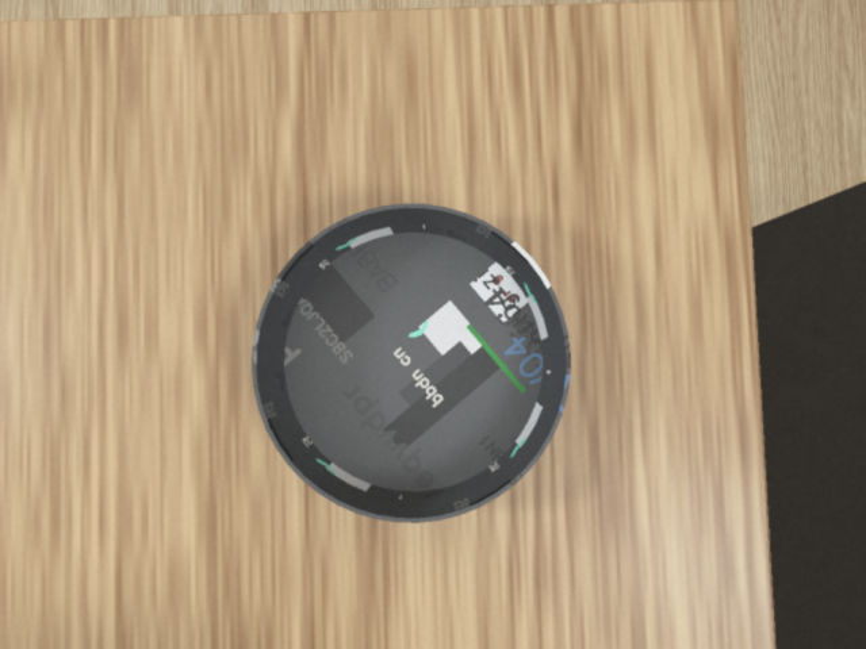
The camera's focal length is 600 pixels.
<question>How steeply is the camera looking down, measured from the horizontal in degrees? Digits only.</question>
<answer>87</answer>
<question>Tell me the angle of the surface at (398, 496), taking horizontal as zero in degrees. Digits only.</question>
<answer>76</answer>
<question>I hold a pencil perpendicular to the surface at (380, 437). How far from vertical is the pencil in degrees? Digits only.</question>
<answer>0</answer>
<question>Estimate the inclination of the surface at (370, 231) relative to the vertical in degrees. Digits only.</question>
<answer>12</answer>
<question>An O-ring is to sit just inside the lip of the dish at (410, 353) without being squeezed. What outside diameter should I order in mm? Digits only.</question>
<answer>133</answer>
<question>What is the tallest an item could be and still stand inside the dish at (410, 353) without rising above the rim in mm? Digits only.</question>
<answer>30</answer>
